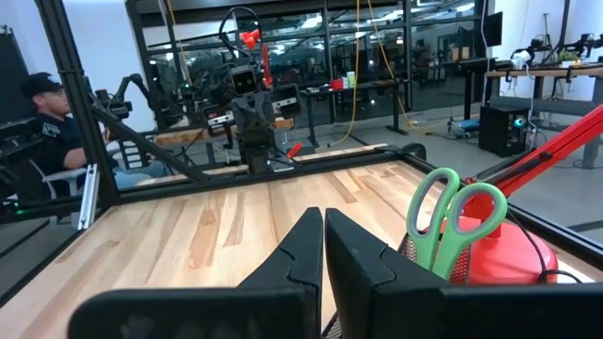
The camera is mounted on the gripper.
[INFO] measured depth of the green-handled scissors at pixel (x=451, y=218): 0.255 metres
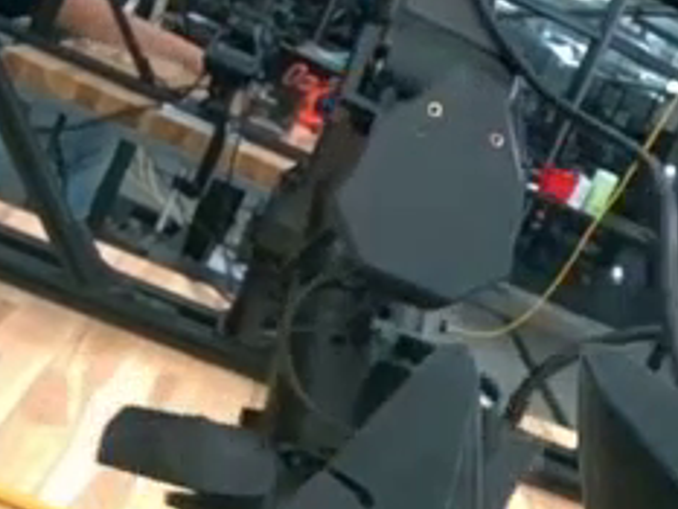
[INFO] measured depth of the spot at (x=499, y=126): 0.321 metres
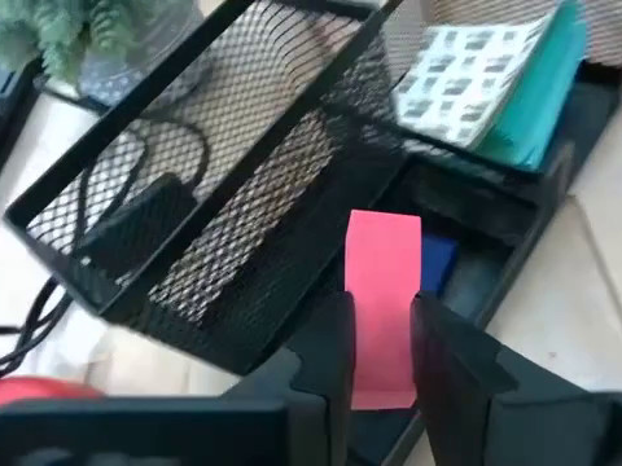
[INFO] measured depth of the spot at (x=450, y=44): 0.208 metres
